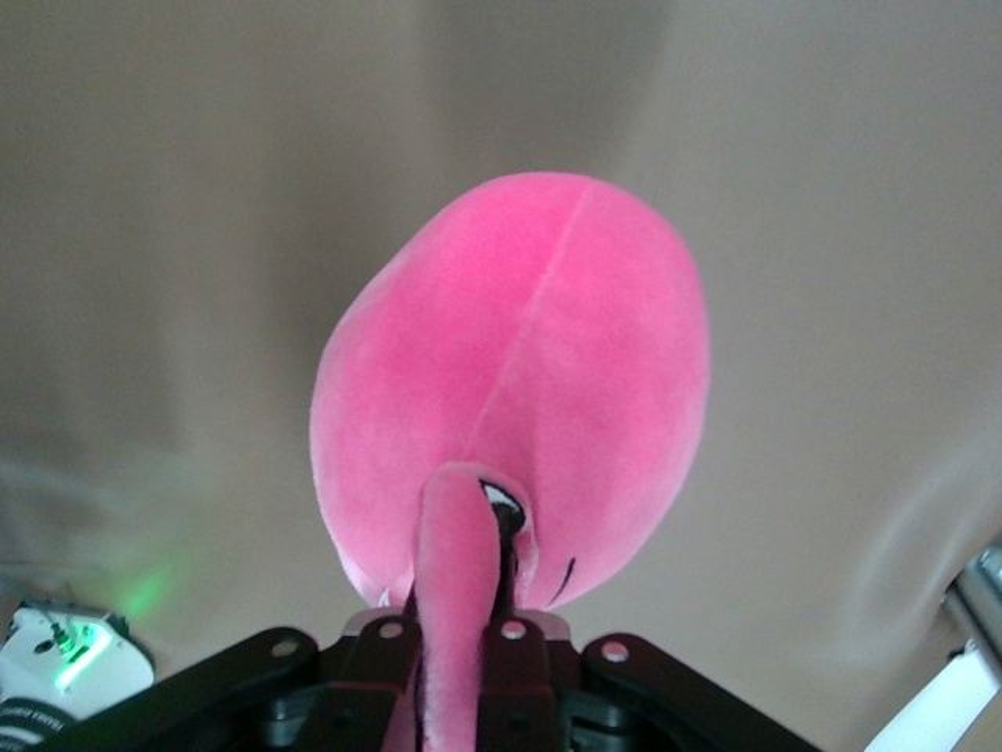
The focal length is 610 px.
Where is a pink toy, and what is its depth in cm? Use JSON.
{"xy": [523, 356], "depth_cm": 16.2}
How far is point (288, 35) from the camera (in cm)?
44.6
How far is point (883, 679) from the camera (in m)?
0.646
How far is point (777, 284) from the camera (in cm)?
46.7
